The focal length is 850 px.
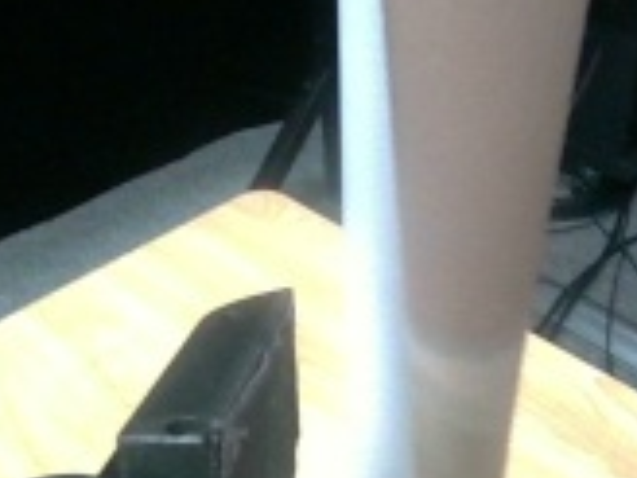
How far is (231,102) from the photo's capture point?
186.1 cm

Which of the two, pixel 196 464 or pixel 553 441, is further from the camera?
pixel 553 441

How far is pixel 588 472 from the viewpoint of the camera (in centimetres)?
43.6

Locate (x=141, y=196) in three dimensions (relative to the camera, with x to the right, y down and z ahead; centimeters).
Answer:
(-35.9, -8.4, 181.9)

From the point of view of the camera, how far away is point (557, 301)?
58.58 inches

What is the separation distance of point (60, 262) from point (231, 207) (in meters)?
1.064

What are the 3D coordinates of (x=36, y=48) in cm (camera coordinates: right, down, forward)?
(-46.8, -31.7, 152.1)

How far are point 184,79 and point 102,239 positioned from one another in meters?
0.355

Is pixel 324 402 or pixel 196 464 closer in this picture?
pixel 196 464

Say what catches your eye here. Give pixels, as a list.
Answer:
- handle (464, 149)

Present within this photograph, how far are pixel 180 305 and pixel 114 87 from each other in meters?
1.155

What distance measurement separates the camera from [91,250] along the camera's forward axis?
5.471ft

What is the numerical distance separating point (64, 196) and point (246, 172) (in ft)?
1.271

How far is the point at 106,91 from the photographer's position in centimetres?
164.5

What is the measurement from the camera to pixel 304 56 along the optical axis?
6.364 ft

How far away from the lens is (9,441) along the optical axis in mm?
488

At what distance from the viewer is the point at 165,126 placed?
5.788ft
